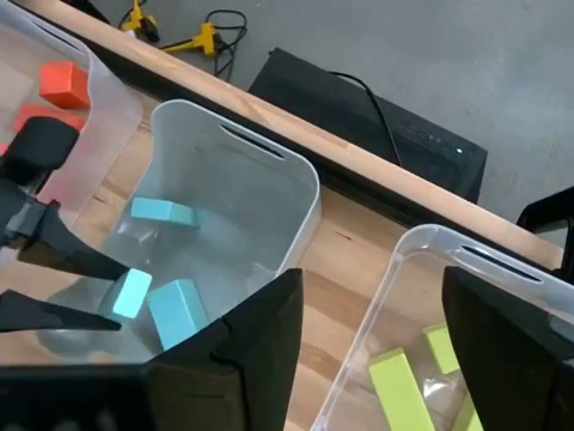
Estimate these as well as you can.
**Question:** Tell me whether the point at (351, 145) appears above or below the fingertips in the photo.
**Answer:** above

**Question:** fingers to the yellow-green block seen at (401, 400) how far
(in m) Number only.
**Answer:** 0.208

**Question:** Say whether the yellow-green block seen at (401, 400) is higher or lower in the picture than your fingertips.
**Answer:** lower

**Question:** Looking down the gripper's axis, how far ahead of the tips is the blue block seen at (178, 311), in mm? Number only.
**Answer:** 162

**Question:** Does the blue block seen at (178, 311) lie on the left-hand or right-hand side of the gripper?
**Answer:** left

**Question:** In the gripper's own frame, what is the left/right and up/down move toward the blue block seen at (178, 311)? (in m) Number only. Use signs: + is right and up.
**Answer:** -0.138, -0.121

